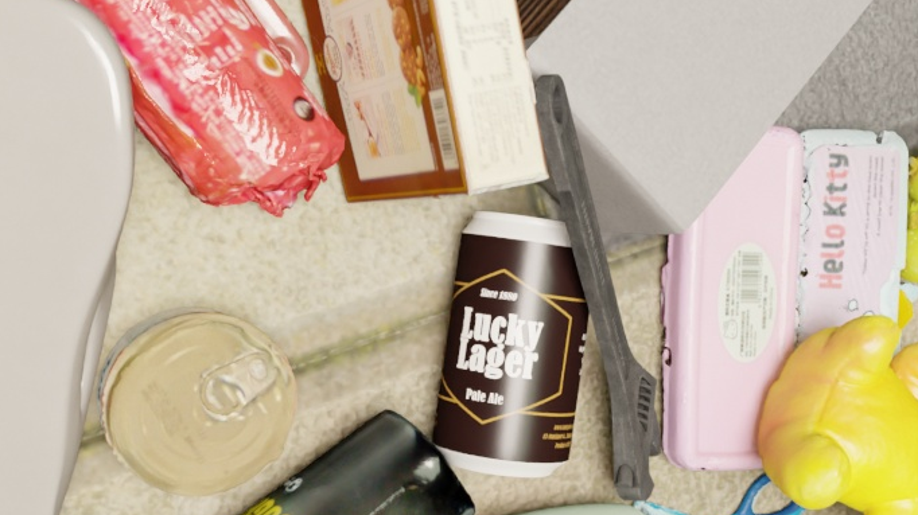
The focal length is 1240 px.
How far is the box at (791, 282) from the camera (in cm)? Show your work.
Endpoints: (759, 142), (759, 468)
Physical size ~ 18.9 cm
Apparent size = 468 - 142 = 326 px
Depth = focal length * physical size / apparent size = 1240 * 18.9 / 326 = 71.9 cm
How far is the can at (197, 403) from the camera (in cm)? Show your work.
Endpoints: (99, 400), (297, 400)
Physical size ~ 9.3 cm
Apparent size = 297 - 99 = 198 px
Depth = focal length * physical size / apparent size = 1240 * 9.3 / 198 = 58.2 cm
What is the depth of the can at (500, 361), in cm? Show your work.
Endpoints: (534, 217), (495, 475)
Physical size ~ 13.4 cm
Apparent size = sqrt((534 - 495)**2 + (475 - 217)**2) = 261 px
Depth = focal length * physical size / apparent size = 1240 * 13.4 / 261 = 63.7 cm
